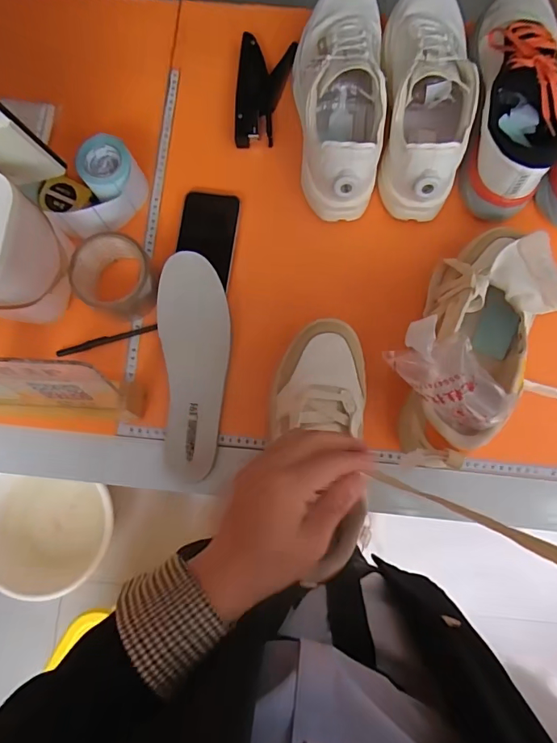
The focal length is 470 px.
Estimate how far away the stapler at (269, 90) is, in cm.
59.9
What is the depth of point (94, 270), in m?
0.523
